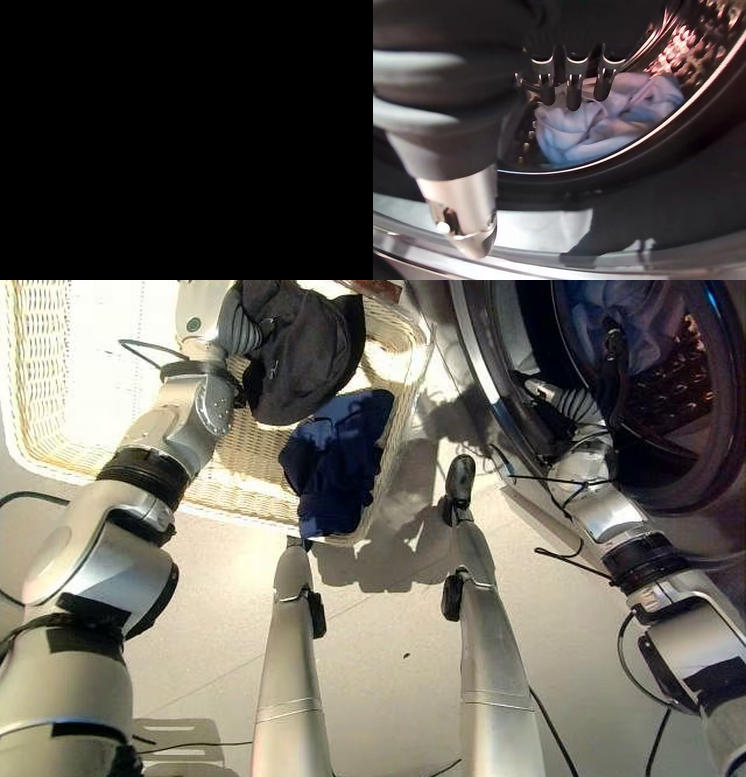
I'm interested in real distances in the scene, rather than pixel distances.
Q1. How far off is the point at x=490, y=215 from the point at x=489, y=187?
A1. 0.015 m

Q2. What's the distance to the point at x=542, y=32 from the camera position?
Options: 0.234 m | 0.100 m | 0.065 m | 0.153 m
A2. 0.065 m

Q3. Give me the range from the camera to the point at x=489, y=187.
Options: 0.040 m | 0.073 m | 0.023 m | 0.131 m
A3. 0.073 m

Q4. Compare the point at x=476, y=247 with the point at x=637, y=118: which one is closer to the camera?
Options: the point at x=476, y=247 | the point at x=637, y=118
A4. the point at x=476, y=247

Q5. depth of the point at x=511, y=93
Options: 0.036 m | 0.060 m | 0.102 m
A5. 0.060 m

Q6. Along the viewing direction, how far away is the point at x=490, y=215?
Options: 0.080 m | 0.039 m | 0.056 m
A6. 0.080 m

Q7. Given 0.04 m, is the point at x=484, y=199 nearer the camera than that?
Options: No | Yes
A7. No

